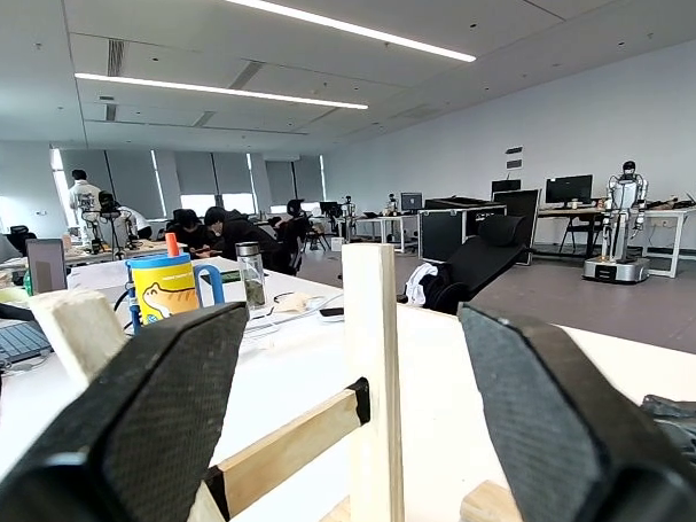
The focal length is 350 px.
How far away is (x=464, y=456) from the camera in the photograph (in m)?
0.337

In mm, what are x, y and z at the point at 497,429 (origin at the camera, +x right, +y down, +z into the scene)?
(33, 37, 74)

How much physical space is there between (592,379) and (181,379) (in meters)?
0.072

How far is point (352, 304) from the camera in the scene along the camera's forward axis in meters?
0.238

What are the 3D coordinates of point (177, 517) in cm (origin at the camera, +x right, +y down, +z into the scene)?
(-3.2, 4.8, 6.1)

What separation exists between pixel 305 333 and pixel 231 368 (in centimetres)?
66.3

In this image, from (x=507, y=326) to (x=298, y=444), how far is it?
0.154 meters

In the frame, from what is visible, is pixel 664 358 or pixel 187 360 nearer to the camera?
pixel 187 360

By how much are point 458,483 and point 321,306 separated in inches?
23.78

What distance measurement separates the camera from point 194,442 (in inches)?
2.65

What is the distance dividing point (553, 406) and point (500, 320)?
0.021 m

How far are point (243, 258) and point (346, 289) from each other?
75.2cm

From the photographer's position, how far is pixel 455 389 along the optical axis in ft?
1.518

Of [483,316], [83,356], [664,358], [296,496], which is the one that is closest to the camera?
[483,316]

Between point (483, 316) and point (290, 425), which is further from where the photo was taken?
point (290, 425)

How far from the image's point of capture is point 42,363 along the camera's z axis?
68.3cm

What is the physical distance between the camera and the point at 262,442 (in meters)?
0.173

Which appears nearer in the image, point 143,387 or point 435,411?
point 143,387

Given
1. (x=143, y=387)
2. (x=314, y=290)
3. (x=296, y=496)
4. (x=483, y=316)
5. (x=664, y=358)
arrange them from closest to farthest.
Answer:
(x=143, y=387) → (x=483, y=316) → (x=296, y=496) → (x=664, y=358) → (x=314, y=290)

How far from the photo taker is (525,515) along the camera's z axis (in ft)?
0.206

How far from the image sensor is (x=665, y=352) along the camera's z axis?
0.518 meters

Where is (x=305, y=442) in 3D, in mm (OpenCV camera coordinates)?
(-24, 101, 186)

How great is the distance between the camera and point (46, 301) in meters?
0.117
